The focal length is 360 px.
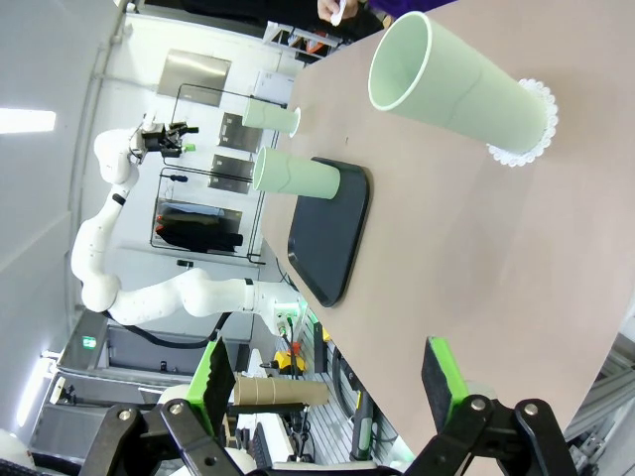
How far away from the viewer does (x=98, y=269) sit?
0.945 m

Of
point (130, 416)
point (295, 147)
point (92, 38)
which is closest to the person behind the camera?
point (130, 416)

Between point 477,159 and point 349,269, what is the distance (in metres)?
0.307

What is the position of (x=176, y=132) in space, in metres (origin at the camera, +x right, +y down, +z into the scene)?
(-0.437, -0.357, 0.989)

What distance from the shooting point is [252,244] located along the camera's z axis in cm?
462.4

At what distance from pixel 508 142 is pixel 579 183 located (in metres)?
0.077

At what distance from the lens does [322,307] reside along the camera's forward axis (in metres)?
0.698

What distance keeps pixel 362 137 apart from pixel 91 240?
32.10 inches

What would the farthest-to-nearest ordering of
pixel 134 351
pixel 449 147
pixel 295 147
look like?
pixel 134 351 → pixel 295 147 → pixel 449 147

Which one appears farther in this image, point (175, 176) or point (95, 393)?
point (175, 176)

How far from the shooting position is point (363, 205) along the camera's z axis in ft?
1.915

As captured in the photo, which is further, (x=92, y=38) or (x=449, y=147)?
(x=92, y=38)

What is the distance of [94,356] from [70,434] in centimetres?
156.7

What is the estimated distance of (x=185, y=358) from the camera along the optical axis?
498.5 centimetres

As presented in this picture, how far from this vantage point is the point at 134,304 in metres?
1.000

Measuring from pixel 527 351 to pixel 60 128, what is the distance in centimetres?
403.1

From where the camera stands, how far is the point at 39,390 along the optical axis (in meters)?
2.911

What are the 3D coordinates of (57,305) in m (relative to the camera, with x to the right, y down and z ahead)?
(-3.273, 0.691, 3.586)

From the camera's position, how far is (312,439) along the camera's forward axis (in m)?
0.968

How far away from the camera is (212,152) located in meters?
4.157

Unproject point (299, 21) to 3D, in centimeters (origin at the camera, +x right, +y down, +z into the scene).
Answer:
(-14.8, -158.7, 213.9)

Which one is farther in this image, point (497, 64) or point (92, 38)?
point (92, 38)

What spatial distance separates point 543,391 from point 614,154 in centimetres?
21.1
